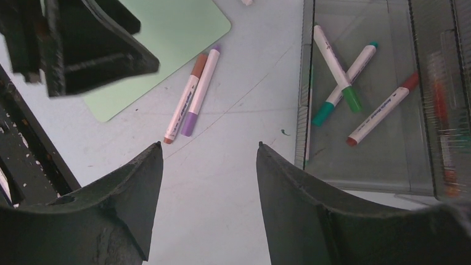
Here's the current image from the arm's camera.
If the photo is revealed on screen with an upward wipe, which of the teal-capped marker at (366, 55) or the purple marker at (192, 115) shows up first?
The purple marker
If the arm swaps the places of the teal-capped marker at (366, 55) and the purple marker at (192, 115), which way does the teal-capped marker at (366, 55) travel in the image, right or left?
Left
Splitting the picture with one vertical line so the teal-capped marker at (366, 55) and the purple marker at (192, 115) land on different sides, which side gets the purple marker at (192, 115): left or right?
Left
